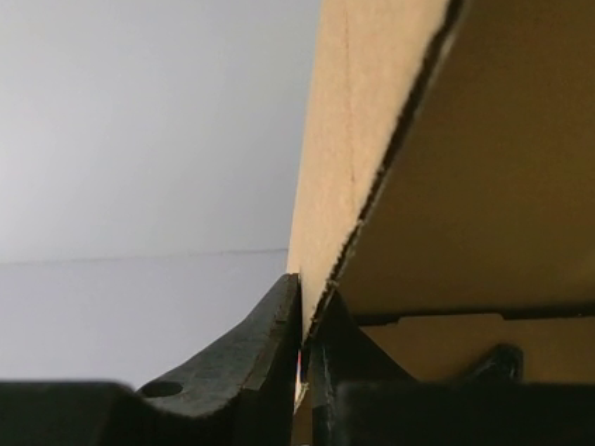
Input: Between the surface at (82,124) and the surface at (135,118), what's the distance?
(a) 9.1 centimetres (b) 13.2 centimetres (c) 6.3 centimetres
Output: c
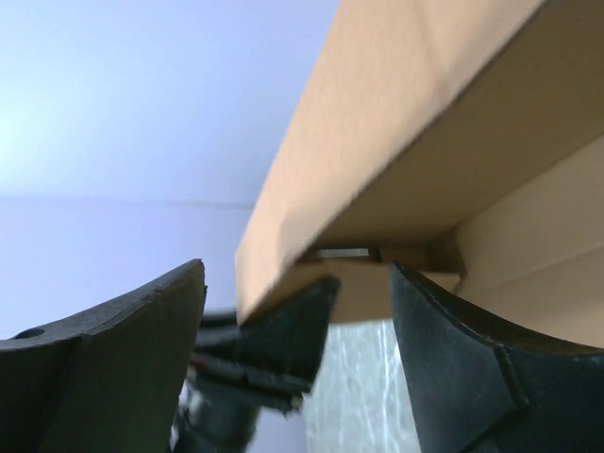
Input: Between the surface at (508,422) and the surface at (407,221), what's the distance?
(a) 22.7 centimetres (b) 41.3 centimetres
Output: a
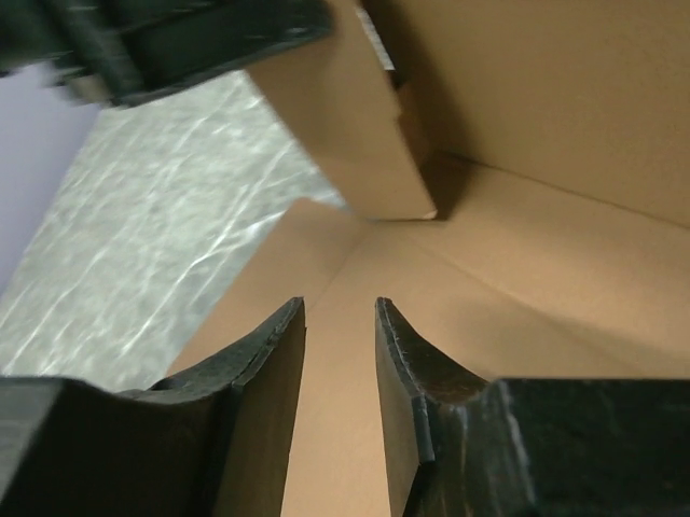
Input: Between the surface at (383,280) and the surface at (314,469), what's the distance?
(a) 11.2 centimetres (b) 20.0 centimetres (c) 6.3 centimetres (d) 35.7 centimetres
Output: a
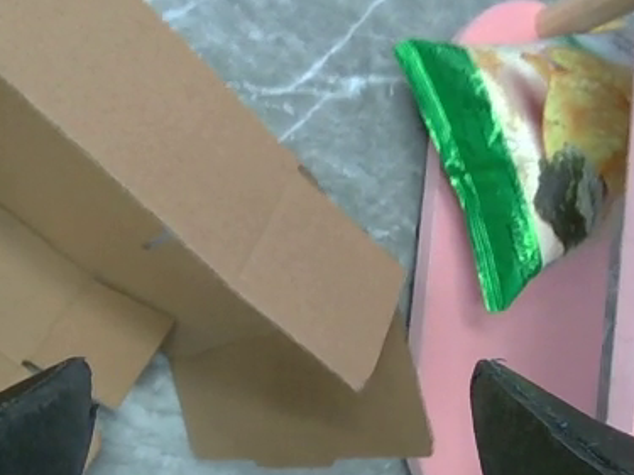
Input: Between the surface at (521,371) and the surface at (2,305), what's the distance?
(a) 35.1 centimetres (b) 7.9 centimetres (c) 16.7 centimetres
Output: a
